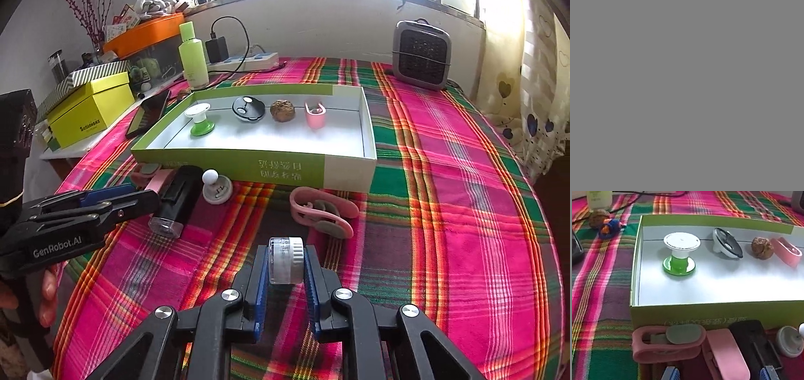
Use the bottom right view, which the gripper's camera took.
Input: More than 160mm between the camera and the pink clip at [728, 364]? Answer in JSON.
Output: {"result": false}
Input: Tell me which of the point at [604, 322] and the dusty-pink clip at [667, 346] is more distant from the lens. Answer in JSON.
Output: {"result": "point at [604, 322]"}
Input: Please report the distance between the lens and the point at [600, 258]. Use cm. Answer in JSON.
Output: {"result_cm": 22.8}
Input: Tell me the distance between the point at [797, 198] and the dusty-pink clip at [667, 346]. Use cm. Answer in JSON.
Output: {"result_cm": 45.2}
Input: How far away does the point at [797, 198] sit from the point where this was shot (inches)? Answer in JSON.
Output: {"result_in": 16.2}
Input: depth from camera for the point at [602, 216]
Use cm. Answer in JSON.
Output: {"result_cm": 26.5}
